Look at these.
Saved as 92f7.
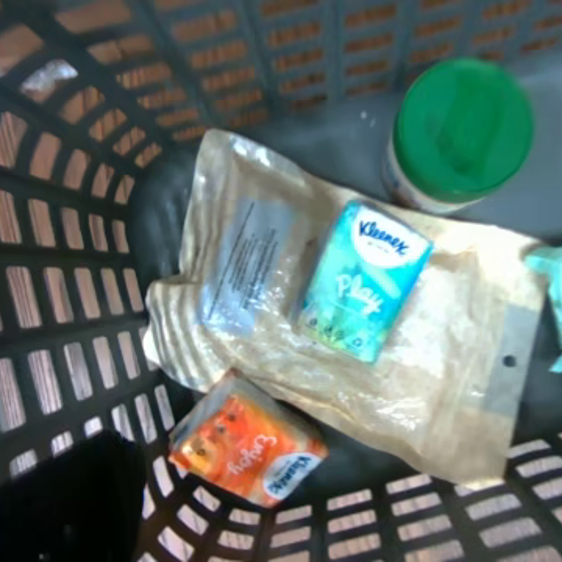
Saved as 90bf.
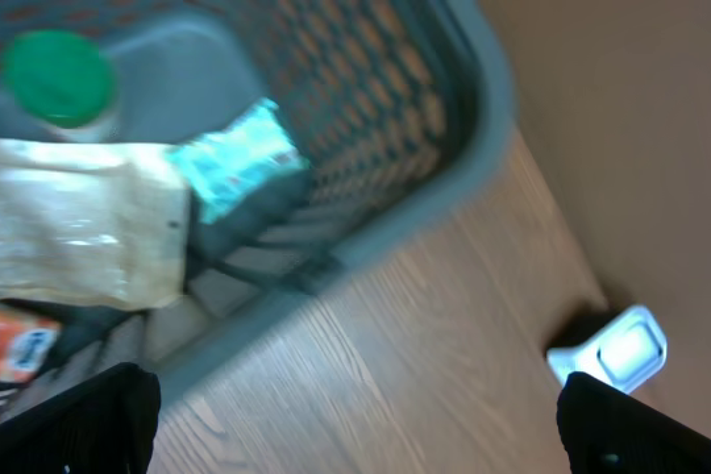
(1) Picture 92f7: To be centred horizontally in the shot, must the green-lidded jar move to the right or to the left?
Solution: left
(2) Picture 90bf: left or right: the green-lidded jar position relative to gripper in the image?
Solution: left
